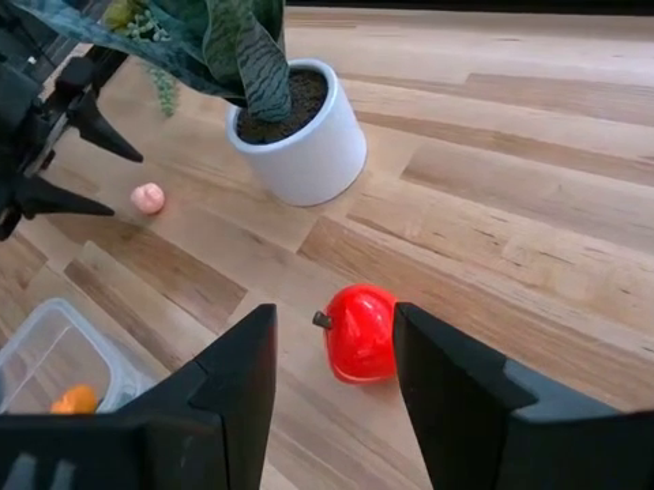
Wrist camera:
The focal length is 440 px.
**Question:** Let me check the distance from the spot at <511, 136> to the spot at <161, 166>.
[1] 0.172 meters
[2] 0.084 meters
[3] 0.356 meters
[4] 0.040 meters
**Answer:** [3] 0.356 meters

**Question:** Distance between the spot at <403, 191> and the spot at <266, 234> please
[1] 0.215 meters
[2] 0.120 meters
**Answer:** [2] 0.120 meters

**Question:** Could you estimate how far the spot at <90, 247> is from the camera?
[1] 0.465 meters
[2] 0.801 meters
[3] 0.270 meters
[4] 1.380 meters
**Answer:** [1] 0.465 meters

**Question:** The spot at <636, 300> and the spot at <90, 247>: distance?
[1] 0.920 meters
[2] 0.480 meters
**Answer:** [2] 0.480 meters

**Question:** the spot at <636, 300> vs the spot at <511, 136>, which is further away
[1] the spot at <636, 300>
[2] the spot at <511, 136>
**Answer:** [2] the spot at <511, 136>

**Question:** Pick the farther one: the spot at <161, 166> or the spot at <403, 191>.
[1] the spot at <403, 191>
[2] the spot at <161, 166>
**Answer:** [2] the spot at <161, 166>

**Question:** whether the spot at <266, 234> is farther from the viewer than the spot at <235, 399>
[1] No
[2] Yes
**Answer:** [2] Yes

